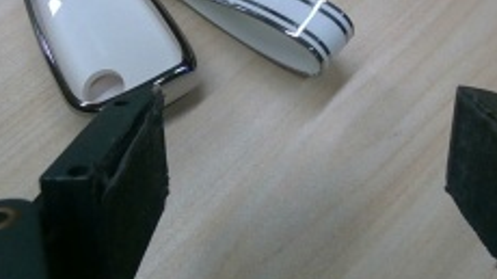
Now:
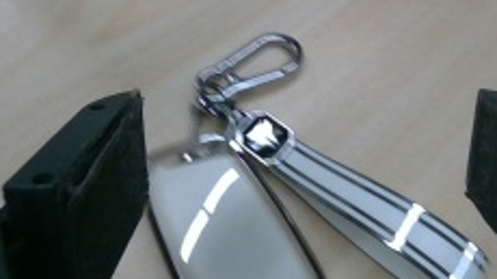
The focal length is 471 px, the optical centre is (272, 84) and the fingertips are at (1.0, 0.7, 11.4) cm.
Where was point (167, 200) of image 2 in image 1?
[52, 4]
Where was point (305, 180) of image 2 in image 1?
out of view
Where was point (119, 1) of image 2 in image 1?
out of view
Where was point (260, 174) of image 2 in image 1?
out of view
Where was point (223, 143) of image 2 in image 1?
out of view
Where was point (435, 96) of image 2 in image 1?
out of view
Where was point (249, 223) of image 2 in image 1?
[125, 14]
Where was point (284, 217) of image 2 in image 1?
[160, 11]
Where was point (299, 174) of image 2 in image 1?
out of view
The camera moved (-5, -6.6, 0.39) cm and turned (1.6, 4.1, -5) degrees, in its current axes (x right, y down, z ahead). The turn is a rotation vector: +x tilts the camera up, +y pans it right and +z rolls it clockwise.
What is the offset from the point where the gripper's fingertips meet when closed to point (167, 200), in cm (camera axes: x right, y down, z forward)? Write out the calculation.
In image 1: (52, 4)
Lens distortion: small
With the camera's turn undone = (52, 4) rotated by (-1.6, -4.1, 5) degrees = (18, -6)
Disparity in y = -6 - 200 = -206 px
Pixels from centre = -6 - 84 = -90 px
Depth = (focal length * move down - pixels from centre * move ahead) / disparity = (471 * (-6.6) - (-90) * 0.39) / (-206) = (-3108.6 - (-35.1)) / (-206) = -3073.5 / (-206) = 14.9 cm
Right of the camera = (x - centre x) * depth / focal length = (167 - 272) * 14.9 / 471 = -3.3 cm
Down from the camera = (y - centre y) * depth / focal length = (200 - 84) * 14.9 / 471 = 3.7 cm
From the fingertips = (right, down, depth) - fingertips = (-3.3, 3.7, 14.9) - (1.0, 0.7, 11.4) = (-4.3, 3.0, 3.5) cm
Is that point where the fingertips would close? no
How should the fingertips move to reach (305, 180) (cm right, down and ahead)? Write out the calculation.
In image 1: out of view, so can't triangulate
Depth ~ 15.7 cm
Right of the camera = (x - centre x) * depth / focal length = (305 - 272) * 15.7 / 471 = 1.1 cm
Down from the camera = (y - centre y) * depth / focal length = (180 - 84) * 15.7 / 471 = 3.2 cm
From the fingertips = (right, down, depth) - fingertips = (1.1, 3.2, 15.7) - (1.0, 0.7, 11.4) = (0.1, 2.5, 4.3) cm
Is that point where the fingertips would close? no
